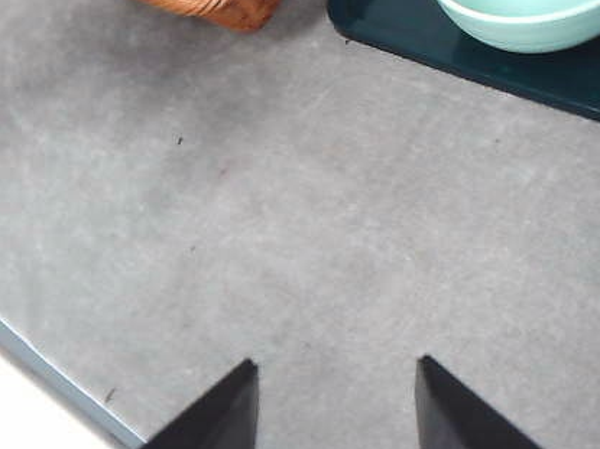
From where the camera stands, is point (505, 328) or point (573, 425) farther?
point (505, 328)

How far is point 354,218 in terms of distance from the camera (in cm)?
34.6

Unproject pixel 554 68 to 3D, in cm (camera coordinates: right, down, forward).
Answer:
(13.2, -8.1, 33.2)

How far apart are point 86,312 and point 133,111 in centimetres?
13.8

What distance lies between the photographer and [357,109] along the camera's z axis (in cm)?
37.4

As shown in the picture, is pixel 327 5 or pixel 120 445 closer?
pixel 120 445

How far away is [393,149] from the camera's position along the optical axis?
354 mm

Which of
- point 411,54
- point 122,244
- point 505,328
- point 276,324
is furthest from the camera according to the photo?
point 122,244

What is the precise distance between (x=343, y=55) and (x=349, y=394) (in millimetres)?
202

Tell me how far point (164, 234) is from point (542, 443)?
23.7 centimetres

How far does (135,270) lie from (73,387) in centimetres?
7.3

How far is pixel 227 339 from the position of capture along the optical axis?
1.144ft

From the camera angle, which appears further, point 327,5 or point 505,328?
point 327,5

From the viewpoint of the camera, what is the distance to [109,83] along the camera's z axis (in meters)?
0.465

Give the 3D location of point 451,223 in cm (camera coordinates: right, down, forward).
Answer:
(7.6, -0.1, 32.4)

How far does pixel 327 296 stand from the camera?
1.100 ft

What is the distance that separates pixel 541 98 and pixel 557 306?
4.31 inches

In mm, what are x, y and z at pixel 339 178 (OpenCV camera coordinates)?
(22, -26, 360)

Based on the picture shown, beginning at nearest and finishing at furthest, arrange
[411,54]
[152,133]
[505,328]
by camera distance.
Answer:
1. [505,328]
2. [411,54]
3. [152,133]

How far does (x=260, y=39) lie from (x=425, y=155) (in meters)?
0.148

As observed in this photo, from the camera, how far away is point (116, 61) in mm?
471

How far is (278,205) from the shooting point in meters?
0.369

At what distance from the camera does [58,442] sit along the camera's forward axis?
367 millimetres
